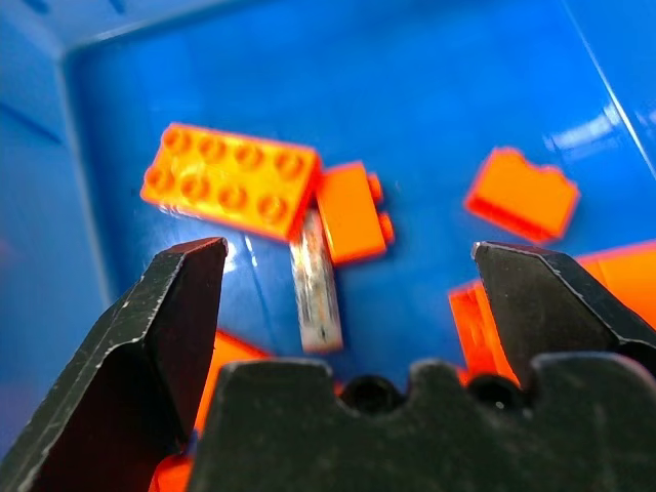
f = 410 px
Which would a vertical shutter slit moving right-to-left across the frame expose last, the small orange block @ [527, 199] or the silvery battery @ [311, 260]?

the silvery battery

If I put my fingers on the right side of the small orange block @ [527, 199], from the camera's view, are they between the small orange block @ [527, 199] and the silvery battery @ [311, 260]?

no

